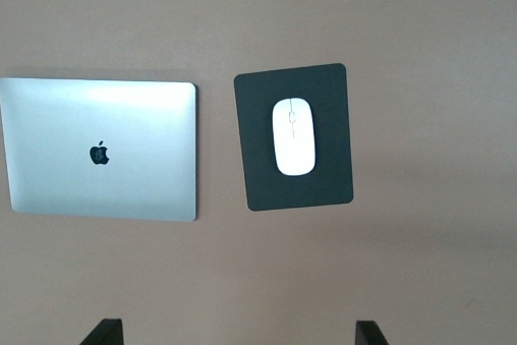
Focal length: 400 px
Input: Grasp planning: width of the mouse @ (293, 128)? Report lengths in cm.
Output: Edge to edge, the mouse @ (293, 128) spans 5.8 cm.
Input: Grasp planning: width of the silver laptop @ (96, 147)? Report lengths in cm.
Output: Edge to edge, the silver laptop @ (96, 147) spans 21.3 cm.
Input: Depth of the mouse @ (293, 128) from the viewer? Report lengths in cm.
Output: The z-distance from the camera to the mouse @ (293, 128) is 56.9 cm.
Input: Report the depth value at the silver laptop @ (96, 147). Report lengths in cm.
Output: The distance from the camera to the silver laptop @ (96, 147) is 61.0 cm.
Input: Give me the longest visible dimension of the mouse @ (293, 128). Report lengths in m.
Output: From one end to the other, the mouse @ (293, 128) is roughly 0.112 m.
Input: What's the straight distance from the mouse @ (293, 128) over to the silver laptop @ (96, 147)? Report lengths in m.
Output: The direct distance between the mouse @ (293, 128) and the silver laptop @ (96, 147) works out to 0.307 m.
